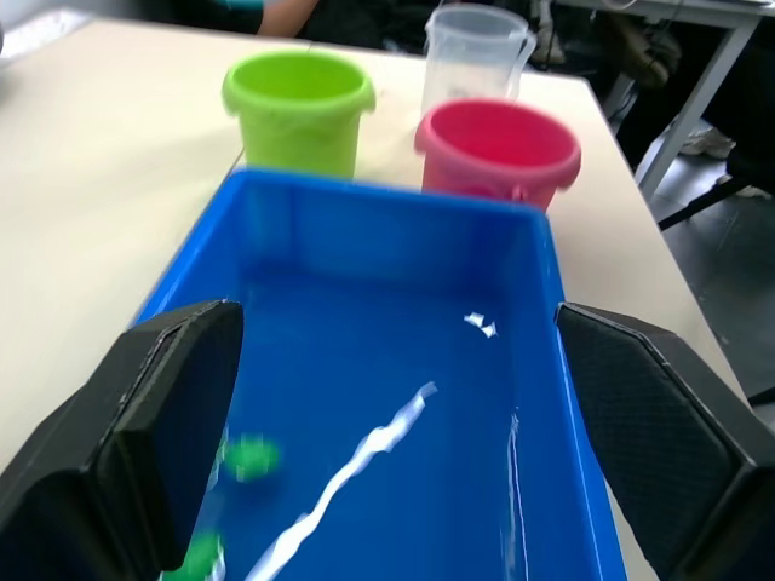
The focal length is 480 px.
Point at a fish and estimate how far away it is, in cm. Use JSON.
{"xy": [252, 456], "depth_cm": 21.5}
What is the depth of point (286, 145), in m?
0.376
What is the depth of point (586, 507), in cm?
16.1
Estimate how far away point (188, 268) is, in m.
0.231
